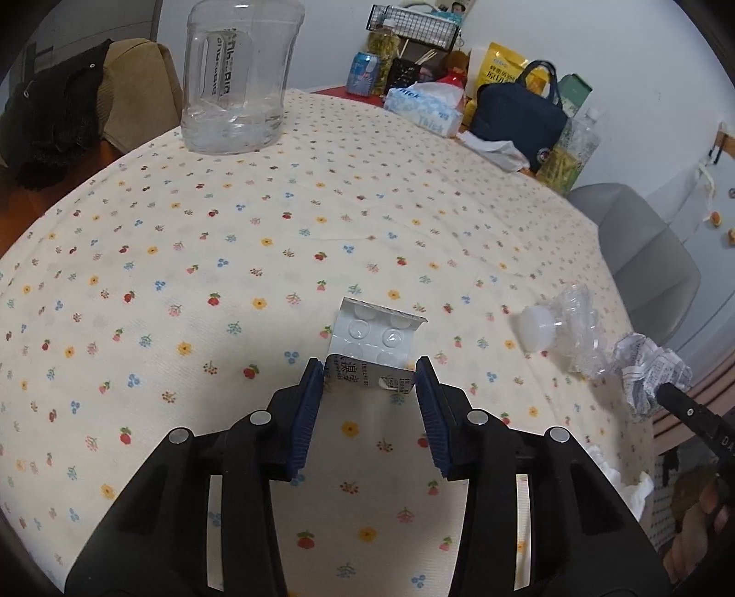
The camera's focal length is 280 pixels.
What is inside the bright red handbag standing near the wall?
The handbag near the wall is dark navy blue, not bright red, and its contents can't be seen.
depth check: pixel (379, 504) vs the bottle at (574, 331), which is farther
the bottle at (574, 331)
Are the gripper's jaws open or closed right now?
Open, with a gap between them
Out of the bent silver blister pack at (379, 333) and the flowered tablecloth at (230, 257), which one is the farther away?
the flowered tablecloth
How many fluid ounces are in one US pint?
16 fluid ounces
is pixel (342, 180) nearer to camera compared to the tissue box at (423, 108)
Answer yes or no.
yes
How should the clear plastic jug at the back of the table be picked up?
Grip it gently but securely around its side and keep it upright, since thin plastic can flex and any liquid could spill.
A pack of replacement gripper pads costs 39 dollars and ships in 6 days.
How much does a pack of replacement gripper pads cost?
39 dollars
